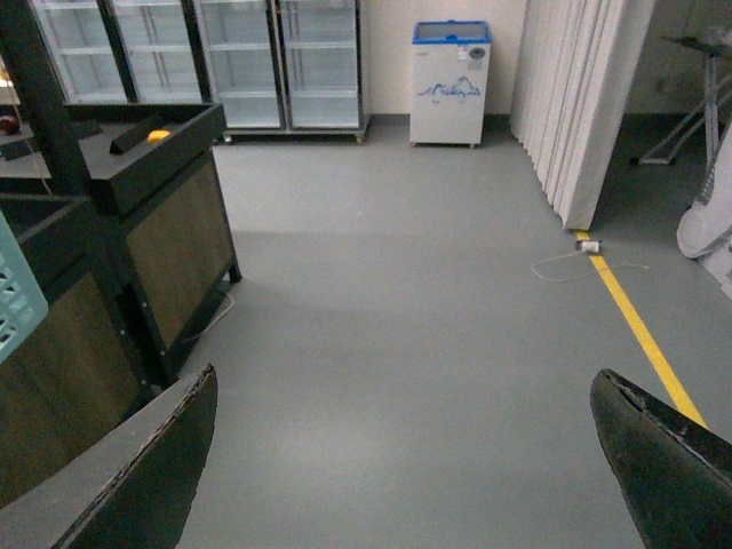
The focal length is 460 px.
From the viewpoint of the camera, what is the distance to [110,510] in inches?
2.53

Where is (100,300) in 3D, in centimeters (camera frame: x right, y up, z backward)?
(-64.6, -4.9, -109.7)

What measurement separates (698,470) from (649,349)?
176.2cm

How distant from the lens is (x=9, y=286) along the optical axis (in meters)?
0.495

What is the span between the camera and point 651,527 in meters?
0.082

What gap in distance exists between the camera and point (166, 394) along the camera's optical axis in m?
0.085

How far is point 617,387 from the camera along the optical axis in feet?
0.301

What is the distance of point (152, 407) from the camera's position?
82 millimetres

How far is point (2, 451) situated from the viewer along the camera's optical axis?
84.7cm

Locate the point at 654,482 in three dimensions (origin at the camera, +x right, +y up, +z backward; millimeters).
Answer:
(52, -36, -81)

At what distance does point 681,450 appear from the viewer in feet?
0.245

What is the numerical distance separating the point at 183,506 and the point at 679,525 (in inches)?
3.45

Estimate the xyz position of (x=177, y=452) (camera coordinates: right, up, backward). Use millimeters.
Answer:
(-34, -31, -81)

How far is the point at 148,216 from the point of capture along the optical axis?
126.9 centimetres
